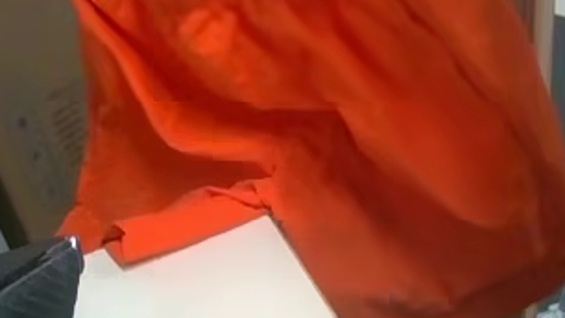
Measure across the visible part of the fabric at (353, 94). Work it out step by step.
Actual span: about 29.6 cm
Opposite edges: (91, 94), (547, 94)
Span in the image = 547 - 91 = 456 px
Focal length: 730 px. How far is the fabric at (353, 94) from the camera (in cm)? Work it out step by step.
Depth = focal length * actual span / span in the image = 730 * 29.6 / 456 = 47.4 cm
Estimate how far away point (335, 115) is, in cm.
45.5
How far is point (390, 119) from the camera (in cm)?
44.5
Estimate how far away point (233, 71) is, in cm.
45.9
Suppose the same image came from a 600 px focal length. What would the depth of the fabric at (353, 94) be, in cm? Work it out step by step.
Depth = focal length * actual span / span in the image = 600 * 29.6 / 456 = 38.9 cm
